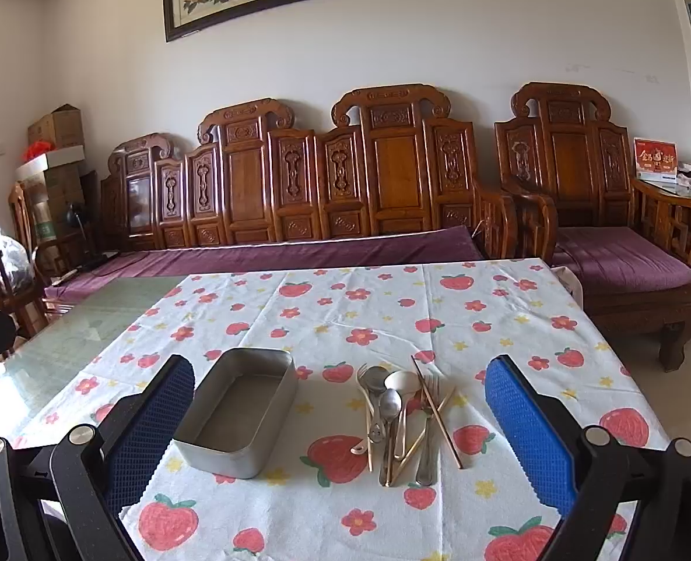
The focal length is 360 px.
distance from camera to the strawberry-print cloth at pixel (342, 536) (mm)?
around 301 millimetres
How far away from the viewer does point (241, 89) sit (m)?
around 1.519 metres
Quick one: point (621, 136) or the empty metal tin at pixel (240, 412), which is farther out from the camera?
point (621, 136)
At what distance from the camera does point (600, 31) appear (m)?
around 1.069 metres
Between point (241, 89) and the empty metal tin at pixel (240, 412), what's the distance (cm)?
around 156.2 centimetres
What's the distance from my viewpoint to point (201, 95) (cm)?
around 155.7 centimetres
